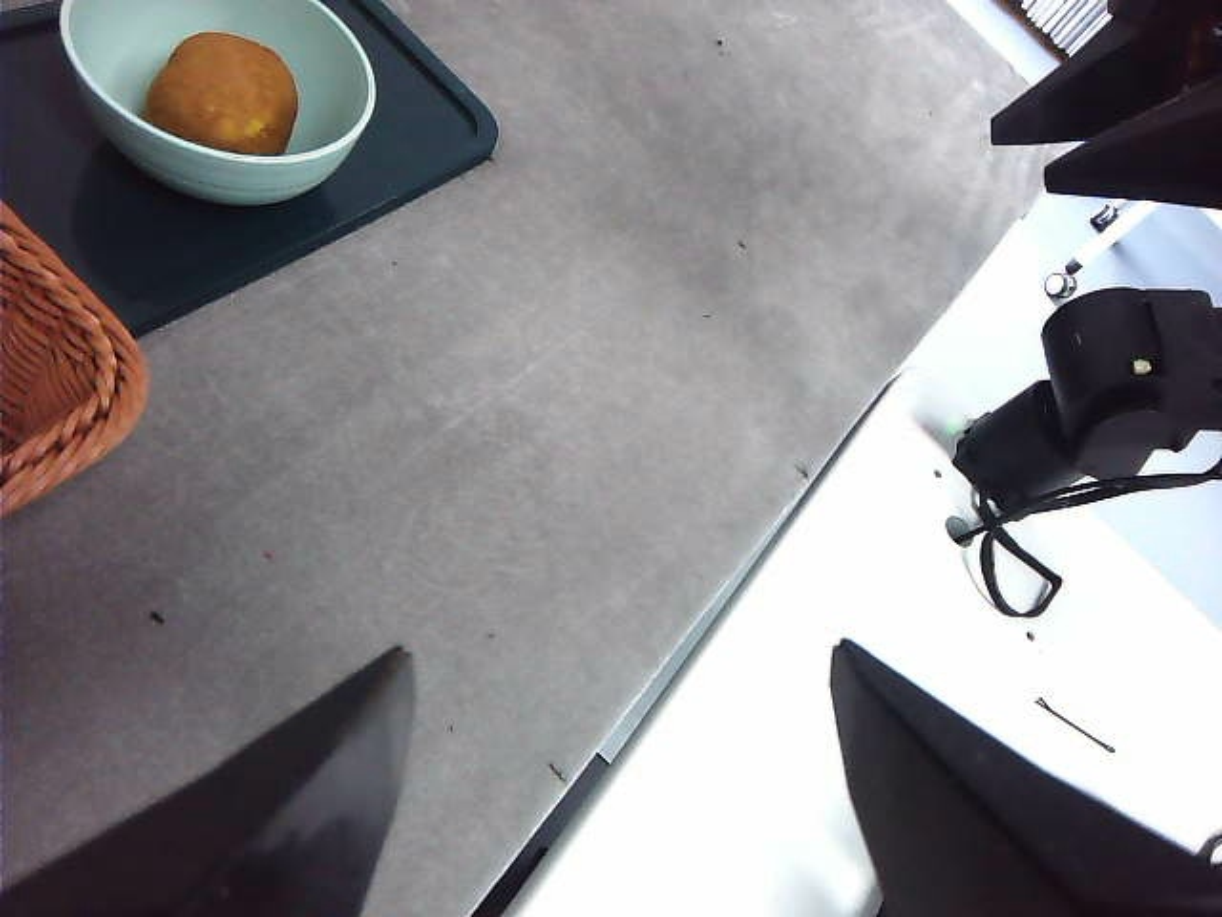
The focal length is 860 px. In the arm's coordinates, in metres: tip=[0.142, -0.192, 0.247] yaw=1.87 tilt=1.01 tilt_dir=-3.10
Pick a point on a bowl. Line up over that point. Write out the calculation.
Bowl: at (289, 170)
Where the gripper would land: (376, 894)
Error right in the image ≈ -0.087 m
Error up in the image ≈ 0.251 m
Image right, in the arm's axes = (cos(yaw), sin(yaw)) = (cos(1.87), sin(1.87)) = (-0.295, 0.956)
Image up, in the arm's axes = (-sin(yaw), cos(yaw)) = (-0.956, -0.295)
Move = error right × image right + error up × image up = -0.087 × (-0.295, 0.956) + 0.251 × (-0.956, -0.295) = (-0.214, -0.157) m
New position = tip + move = (0.142, -0.192) + (-0.214, -0.157) = (-0.072, -0.349) m
Distance to move = √((-0.214)² + (-0.157)²) = 0.265 m
Already lined up (within 0.02 m)? 0.265 ≥ 0.02, so no
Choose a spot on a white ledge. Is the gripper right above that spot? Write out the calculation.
White ledge: at (917, 633)
Where the gripper would land: (376, 894)
Error right in the image ≈ 0.261 m
Error up in the image ≈ 0.138 m
Image right, in the arm's axes = (cos(yaw), sin(yaw)) = (cos(1.87), sin(1.87)) = (-0.295, 0.956)
Image up, in the arm's axes = (-sin(yaw), cos(yaw)) = (-0.956, -0.295)
Move = error right × image right + error up × image up = 0.261 × (-0.295, 0.956) + 0.138 × (-0.956, -0.295) = (-0.209, 0.209) m
New position = tip + move = (0.142, -0.192) + (-0.209, 0.209) = (-0.067, 0.017) m
Distance to move = √((-0.209)² + 0.209²) = 0.296 m
Lined up (within 0.02 m)? 0.296 ≥ 0.02, so no
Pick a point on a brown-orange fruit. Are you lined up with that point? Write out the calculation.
Brown-orange fruit: at (222, 92)
Where the gripper would land: (376, 894)
Error right in the image ≈ -0.121 m
Error up in the image ≈ 0.286 m
Image right, in the arm's axes = (cos(yaw), sin(yaw)) = (cos(1.87), sin(1.87)) = (-0.295, 0.956)
Image up, in the arm's axes = (-sin(yaw), cos(yaw)) = (-0.956, -0.295)
Move = error right × image right + error up × image up = -0.121 × (-0.295, 0.956) + 0.286 × (-0.956, -0.295) = (-0.238, -0.200) m
New position = tip + move = (0.142, -0.192) + (-0.238, -0.200) = (-0.096, -0.392) m
Distance to move = √((-0.238)² + (-0.200)²) = 0.311 m
Lined up (within 0.02 m)? 0.311 ≥ 0.02, so no
